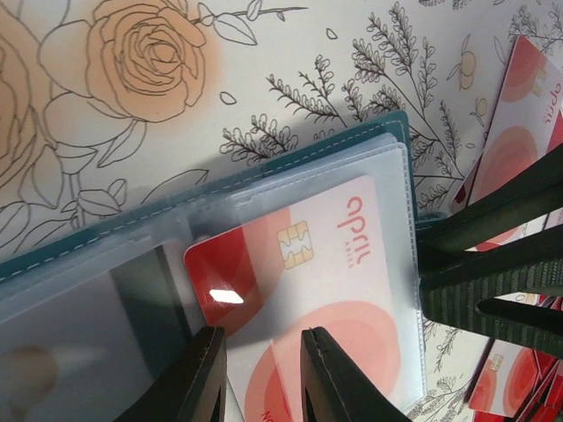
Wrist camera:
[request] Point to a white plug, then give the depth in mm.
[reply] I can't tell, because I don't see any white plug.
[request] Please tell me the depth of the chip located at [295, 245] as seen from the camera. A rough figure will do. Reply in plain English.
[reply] Along the camera's viewing axis, the chip located at [295, 245] is 101 millimetres out.
